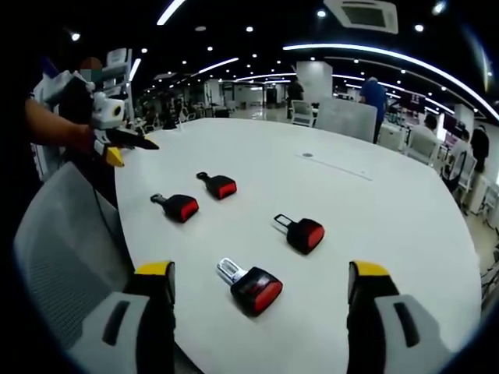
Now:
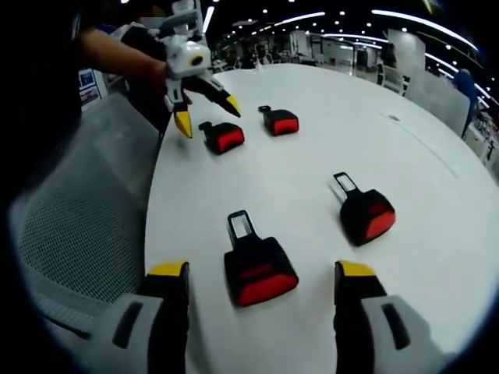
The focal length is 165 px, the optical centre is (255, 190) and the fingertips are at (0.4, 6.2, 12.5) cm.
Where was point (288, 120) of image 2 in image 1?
[228, 185]
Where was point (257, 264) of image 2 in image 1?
[256, 283]
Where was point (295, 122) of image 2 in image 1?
[233, 185]
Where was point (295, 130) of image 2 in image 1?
[235, 191]
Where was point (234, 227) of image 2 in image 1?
[225, 271]
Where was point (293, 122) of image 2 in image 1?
[232, 185]
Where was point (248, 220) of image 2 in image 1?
[231, 264]
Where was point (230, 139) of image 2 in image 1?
[188, 209]
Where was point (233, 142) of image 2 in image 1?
[191, 211]
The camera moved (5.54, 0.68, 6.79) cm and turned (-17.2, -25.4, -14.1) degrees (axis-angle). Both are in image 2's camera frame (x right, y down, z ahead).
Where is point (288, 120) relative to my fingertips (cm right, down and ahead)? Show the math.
In image 1: (228, 185)
Lens distortion: too large to triangulate
Depth by eye ≈ 25.0 cm
Right of the camera ≈ 5.5 cm
Down from the camera ≈ -11.6 cm
From the fingertips = (right, down, depth) - fingertips = (5.5, -11.6, 25.0) - (0.4, 6.2, 12.5) = (5.1, -17.8, 12.5) cm
Between the fingers? no
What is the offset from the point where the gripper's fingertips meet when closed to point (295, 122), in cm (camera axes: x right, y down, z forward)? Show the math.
In image 1: (233, 185)
Lens distortion: too large to triangulate
Depth by eye ≈ 25.5 cm
Right of the camera ≈ 6.7 cm
Down from the camera ≈ -11.5 cm
From the fingertips = (right, down, depth) - fingertips = (6.7, -11.5, 25.5) - (0.4, 6.2, 12.5) = (6.3, -17.7, 13.0) cm
Between the fingers? no
